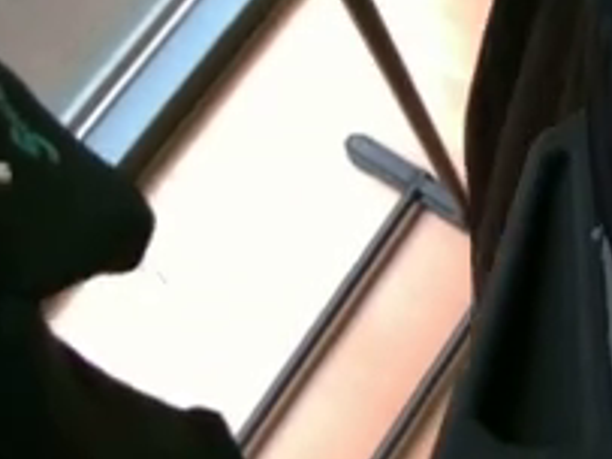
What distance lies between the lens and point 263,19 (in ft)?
4.974

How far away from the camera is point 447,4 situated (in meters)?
1.446

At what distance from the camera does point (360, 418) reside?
1292 millimetres

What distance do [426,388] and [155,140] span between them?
540 millimetres

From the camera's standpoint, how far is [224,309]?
139.6 cm

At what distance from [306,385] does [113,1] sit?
23.69 inches

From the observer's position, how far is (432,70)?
142.1 cm

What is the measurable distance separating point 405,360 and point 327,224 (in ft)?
0.736

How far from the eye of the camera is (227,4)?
148.1 centimetres

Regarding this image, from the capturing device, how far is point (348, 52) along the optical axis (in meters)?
1.464

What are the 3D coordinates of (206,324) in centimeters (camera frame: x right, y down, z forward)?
(-12.4, 12.5, 139.7)

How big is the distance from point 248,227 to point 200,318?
0.452 feet

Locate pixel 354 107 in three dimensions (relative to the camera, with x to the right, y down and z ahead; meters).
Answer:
(0.072, -0.178, 1.436)

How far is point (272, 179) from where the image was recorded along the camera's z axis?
1435 millimetres

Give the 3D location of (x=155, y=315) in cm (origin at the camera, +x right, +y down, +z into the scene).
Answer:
(-19.3, 11.4, 142.5)

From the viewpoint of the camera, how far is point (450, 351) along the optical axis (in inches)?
50.19
